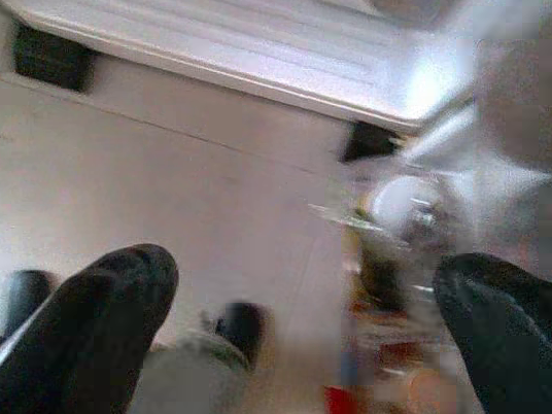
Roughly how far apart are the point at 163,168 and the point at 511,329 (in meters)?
0.63

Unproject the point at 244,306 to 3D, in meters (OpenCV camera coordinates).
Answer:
(-0.050, 0.159, 0.666)

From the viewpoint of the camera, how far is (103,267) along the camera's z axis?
79 mm

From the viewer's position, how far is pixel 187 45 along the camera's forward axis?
23.31 inches

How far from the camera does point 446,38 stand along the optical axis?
0.48m

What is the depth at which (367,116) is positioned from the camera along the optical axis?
24.39 inches

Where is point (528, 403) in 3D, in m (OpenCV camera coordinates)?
(0.042, 0.033, 0.069)

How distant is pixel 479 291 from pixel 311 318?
0.61m

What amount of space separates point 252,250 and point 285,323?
0.424 ft

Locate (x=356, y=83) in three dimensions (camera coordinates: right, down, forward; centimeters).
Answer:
(11.4, -17.3, 59.3)

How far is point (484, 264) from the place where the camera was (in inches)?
3.47

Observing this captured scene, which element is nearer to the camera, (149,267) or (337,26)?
(149,267)

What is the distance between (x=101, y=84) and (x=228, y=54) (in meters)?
0.21

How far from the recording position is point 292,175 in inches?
26.64

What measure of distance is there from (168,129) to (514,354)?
638 mm

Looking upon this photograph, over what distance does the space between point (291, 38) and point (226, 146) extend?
7.35 inches

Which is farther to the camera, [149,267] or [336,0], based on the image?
[336,0]

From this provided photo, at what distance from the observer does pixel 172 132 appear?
0.66 meters

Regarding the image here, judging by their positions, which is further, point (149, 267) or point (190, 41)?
point (190, 41)

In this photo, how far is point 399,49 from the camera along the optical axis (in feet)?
1.88

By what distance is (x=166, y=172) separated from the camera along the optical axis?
662mm
